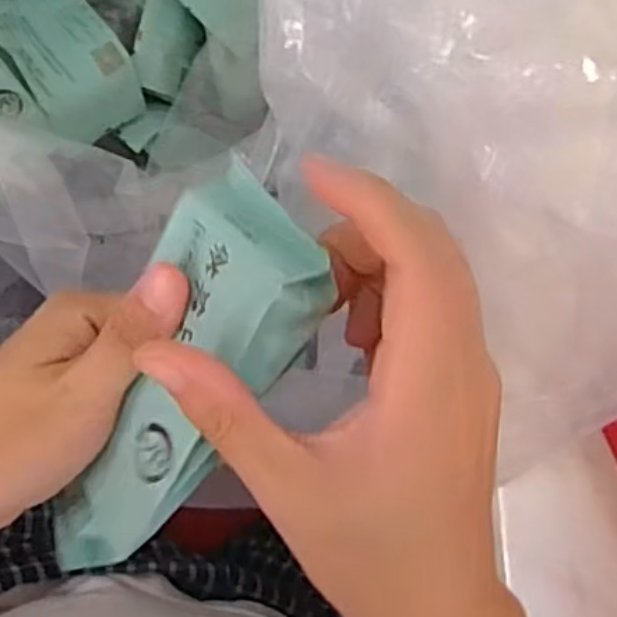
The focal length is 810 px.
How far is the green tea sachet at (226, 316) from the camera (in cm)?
25.7
